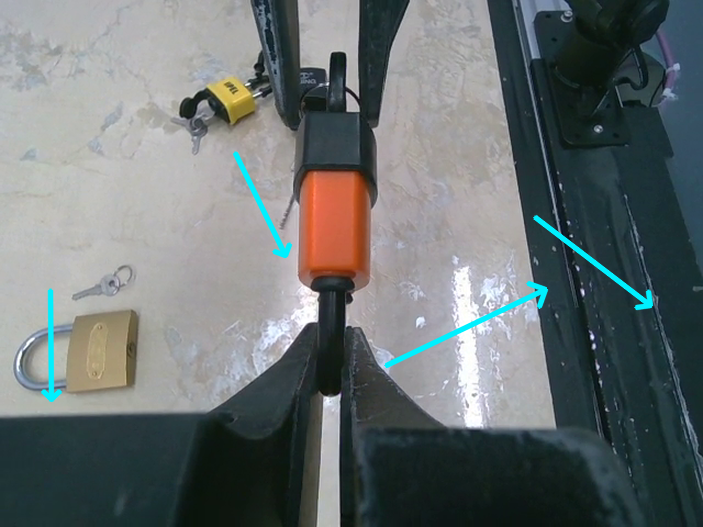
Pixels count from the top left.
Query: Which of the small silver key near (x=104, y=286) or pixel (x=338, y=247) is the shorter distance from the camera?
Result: For the small silver key near (x=104, y=286) versus pixel (x=338, y=247), closer to the camera is pixel (x=338, y=247).
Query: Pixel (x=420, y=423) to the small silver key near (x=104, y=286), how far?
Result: From pixel (x=420, y=423) to the small silver key near (x=104, y=286) it is 40.9 cm.
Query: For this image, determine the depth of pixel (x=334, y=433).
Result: Pixel (x=334, y=433) lies at roughly 34.7 cm from the camera.
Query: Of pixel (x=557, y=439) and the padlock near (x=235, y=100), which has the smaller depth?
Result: Comparing pixel (x=557, y=439) with the padlock near (x=235, y=100), the nearer to the camera is pixel (x=557, y=439).
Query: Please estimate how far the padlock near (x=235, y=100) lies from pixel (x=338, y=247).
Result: A string stretched from the padlock near (x=235, y=100) to pixel (x=338, y=247) would measure 40.3 cm.
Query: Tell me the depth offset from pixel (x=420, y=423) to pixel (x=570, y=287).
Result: Pixel (x=570, y=287) sits deeper in the scene than pixel (x=420, y=423), by 32.4 cm.
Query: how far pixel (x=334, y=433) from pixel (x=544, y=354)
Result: distance from pixel (x=334, y=433) to pixel (x=544, y=354) is roughly 19.3 cm
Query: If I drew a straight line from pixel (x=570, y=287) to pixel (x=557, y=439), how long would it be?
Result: The segment joining pixel (x=570, y=287) and pixel (x=557, y=439) has a length of 40.8 cm.
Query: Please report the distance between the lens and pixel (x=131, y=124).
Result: The camera's distance to pixel (x=131, y=124) comes out to 47.4 cm.
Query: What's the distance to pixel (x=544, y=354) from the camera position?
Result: Looking through the camera, pixel (x=544, y=354) is about 37.2 cm away.
